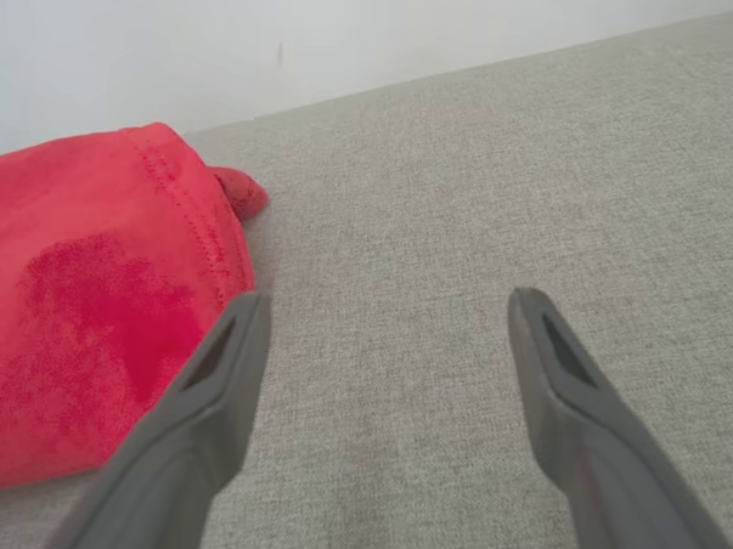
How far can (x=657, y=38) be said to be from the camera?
35.8cm

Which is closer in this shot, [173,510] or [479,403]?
[173,510]

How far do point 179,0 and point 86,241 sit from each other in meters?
0.427

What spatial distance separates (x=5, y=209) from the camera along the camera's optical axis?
0.218m

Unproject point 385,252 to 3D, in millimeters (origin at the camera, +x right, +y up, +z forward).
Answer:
(9, 9, 233)

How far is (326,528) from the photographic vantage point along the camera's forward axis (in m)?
0.155

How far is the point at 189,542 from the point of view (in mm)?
76

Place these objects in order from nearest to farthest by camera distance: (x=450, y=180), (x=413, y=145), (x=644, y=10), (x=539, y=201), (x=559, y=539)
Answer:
1. (x=559, y=539)
2. (x=539, y=201)
3. (x=450, y=180)
4. (x=413, y=145)
5. (x=644, y=10)

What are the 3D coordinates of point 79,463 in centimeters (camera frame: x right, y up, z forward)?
(-8.6, -5.7, 18.3)

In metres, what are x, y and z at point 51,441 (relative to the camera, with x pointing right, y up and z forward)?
(-0.091, -0.049, 0.177)

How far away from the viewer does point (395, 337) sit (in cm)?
19.7

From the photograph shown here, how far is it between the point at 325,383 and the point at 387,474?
4.0cm

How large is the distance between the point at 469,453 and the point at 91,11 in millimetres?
555

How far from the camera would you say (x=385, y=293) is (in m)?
0.215

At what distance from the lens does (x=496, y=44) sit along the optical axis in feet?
1.765

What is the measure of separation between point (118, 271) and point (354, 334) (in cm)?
7.7

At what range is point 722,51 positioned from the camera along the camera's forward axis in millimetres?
314

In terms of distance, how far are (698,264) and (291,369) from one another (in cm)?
14.0

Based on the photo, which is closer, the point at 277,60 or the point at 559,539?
the point at 559,539

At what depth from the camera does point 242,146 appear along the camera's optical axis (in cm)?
37.2

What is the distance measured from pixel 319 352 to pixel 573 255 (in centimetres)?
9.5

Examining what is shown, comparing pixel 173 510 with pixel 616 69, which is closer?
pixel 173 510

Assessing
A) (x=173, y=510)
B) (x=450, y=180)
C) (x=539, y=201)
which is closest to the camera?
(x=173, y=510)
